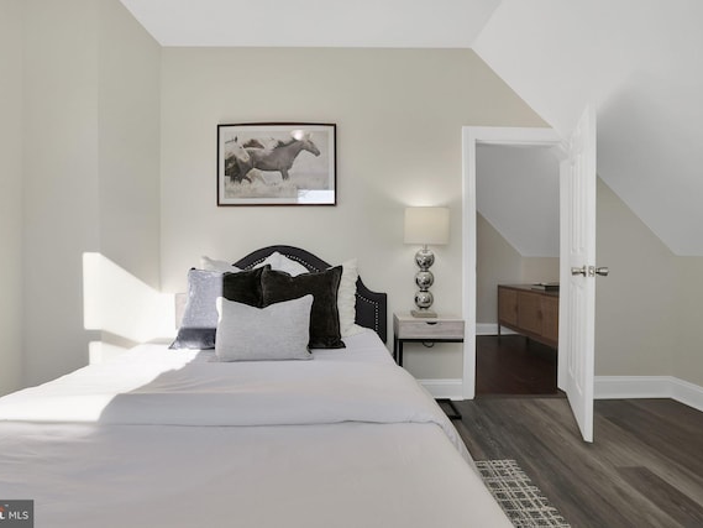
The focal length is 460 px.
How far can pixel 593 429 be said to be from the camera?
2.93 m

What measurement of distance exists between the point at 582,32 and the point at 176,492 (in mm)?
3006

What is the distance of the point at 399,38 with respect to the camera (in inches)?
133

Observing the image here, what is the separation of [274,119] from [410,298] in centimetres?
171

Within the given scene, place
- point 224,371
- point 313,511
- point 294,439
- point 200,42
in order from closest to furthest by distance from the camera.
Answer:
point 313,511, point 294,439, point 224,371, point 200,42

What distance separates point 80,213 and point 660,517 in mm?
3301

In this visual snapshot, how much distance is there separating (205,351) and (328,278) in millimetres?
842

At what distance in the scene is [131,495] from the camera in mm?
1024

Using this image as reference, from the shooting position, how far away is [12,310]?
2.65m

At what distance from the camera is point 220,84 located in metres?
3.46

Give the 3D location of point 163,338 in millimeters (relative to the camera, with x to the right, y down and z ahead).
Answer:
(-1244, 491, 3005)

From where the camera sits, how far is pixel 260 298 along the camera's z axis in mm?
2740

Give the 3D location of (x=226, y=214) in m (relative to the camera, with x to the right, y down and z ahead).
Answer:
(-0.95, -0.37, 3.46)

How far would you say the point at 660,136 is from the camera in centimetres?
283

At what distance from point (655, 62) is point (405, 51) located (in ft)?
5.58

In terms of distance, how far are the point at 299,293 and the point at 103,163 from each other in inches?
56.3

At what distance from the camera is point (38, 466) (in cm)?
114

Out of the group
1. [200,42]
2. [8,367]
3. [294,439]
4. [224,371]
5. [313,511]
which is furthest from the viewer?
[200,42]

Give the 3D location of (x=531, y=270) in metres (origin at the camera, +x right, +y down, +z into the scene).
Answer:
(2.43, 0.08, 6.22)

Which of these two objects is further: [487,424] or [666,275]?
[666,275]

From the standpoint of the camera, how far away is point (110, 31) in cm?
284

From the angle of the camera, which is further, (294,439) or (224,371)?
(224,371)

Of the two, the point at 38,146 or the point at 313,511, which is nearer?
the point at 313,511
